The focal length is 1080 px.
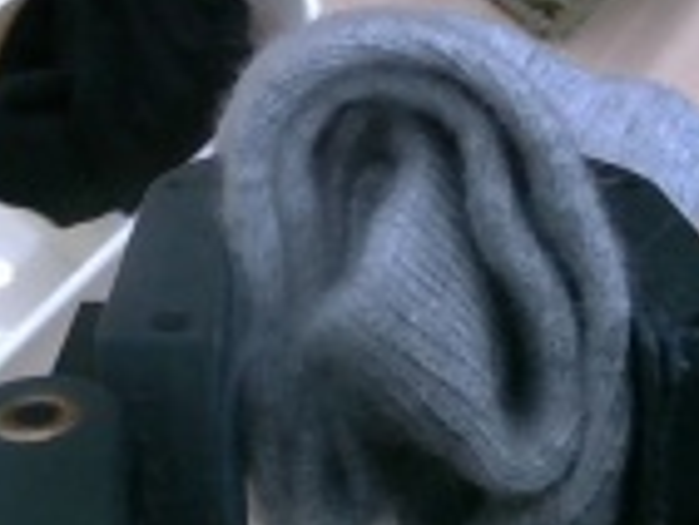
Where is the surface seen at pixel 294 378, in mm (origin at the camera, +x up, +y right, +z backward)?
(-9, -5, -89)

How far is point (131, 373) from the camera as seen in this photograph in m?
0.074

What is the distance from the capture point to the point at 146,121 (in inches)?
8.21

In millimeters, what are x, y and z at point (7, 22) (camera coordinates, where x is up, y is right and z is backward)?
(55, -79, -239)

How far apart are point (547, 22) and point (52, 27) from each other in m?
0.155

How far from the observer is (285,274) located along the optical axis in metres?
0.089

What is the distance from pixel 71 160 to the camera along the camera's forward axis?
0.674 ft

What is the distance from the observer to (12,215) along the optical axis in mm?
266

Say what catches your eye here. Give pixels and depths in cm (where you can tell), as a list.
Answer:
- black rolled sock (111, 76): 20.7 cm
- rolled grey sock (433, 344)

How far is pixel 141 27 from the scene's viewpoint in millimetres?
215

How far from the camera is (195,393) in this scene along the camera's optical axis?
0.075 meters

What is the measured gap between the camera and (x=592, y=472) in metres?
0.081
